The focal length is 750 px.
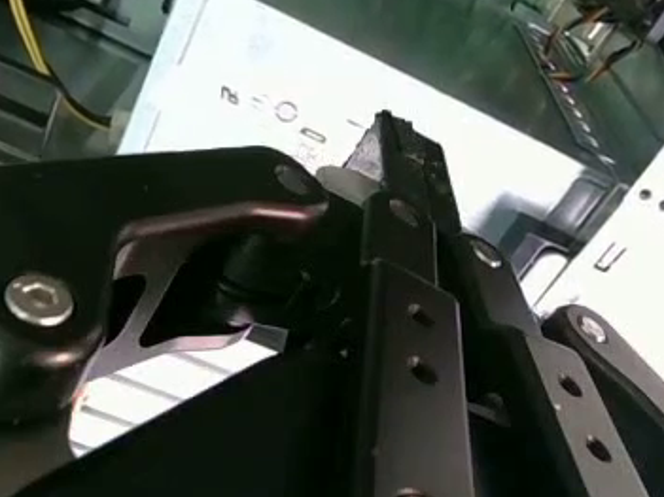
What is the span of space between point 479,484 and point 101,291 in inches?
1.86

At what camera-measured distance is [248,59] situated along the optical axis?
0.211 meters

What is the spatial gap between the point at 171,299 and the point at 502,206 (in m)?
0.147

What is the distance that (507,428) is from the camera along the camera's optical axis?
9.5 cm

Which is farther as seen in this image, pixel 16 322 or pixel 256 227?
pixel 256 227

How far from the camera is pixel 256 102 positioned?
0.717ft

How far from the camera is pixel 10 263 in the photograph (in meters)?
0.079

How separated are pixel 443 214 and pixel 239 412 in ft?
0.222

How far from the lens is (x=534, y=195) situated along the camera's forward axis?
0.230 metres

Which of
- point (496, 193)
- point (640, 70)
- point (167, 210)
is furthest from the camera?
point (640, 70)

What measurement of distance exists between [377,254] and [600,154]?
0.156 metres

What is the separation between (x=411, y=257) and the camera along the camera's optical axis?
110mm

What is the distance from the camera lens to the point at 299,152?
227 mm

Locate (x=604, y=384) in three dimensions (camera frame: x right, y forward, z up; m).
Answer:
(0.041, 0.112, -0.020)

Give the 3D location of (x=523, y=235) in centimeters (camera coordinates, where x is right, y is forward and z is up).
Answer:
(5.9, 23.2, 0.4)

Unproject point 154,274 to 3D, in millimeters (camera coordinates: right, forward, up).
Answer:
(-23, 99, -3)

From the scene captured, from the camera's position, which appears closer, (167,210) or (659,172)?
(167,210)

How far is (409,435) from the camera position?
7.6 cm

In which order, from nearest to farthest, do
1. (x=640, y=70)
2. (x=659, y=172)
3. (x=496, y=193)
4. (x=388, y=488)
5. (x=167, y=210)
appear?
(x=388, y=488) < (x=167, y=210) < (x=659, y=172) < (x=496, y=193) < (x=640, y=70)

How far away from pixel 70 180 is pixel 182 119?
0.435ft

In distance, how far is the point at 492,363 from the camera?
0.105 meters

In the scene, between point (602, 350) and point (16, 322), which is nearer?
point (16, 322)
